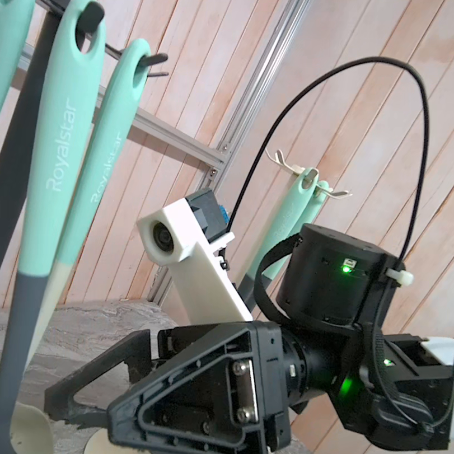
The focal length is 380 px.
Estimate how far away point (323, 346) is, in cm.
25.8
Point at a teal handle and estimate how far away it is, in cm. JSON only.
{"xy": [0, 35], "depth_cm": 14.7}
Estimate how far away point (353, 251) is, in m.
0.24
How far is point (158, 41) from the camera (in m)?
0.64
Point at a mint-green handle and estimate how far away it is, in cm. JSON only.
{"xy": [74, 70], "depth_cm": 14.8}
